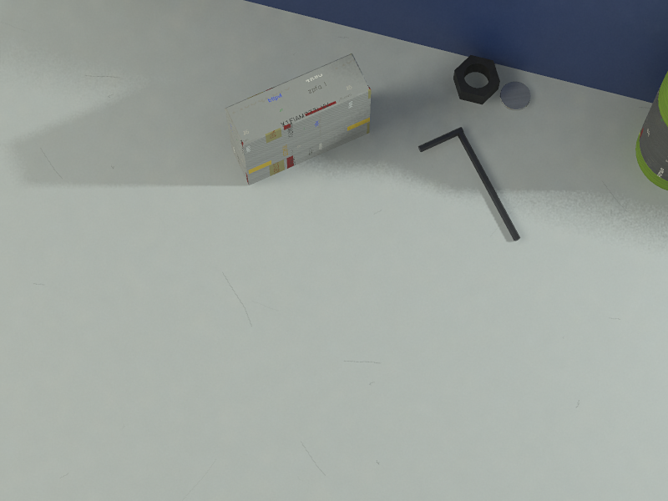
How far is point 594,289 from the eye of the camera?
41.80 inches

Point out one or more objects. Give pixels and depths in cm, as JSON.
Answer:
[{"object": "nut", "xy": [480, 68], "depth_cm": 109.8}, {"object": "box", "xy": [300, 118], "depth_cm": 102.0}]

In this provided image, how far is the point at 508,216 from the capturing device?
42.26 inches

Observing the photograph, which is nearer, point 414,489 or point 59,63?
point 414,489

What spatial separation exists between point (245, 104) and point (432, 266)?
15.5 centimetres

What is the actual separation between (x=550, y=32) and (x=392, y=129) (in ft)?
0.39

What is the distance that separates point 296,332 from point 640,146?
0.796 feet

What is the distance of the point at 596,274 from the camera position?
1065 mm

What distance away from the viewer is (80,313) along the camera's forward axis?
1.06m

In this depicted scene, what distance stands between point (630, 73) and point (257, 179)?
240 millimetres

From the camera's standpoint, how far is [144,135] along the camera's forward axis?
1093 millimetres

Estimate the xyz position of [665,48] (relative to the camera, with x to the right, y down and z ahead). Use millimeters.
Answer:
(196, -119, 1022)

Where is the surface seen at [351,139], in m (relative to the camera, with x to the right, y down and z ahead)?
(0.011, -0.070, 1.089)

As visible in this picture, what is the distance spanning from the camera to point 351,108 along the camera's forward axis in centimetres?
103.9

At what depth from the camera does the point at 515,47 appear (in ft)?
3.53

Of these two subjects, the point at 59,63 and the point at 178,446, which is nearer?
the point at 178,446

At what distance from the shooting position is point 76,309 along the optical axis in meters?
1.06
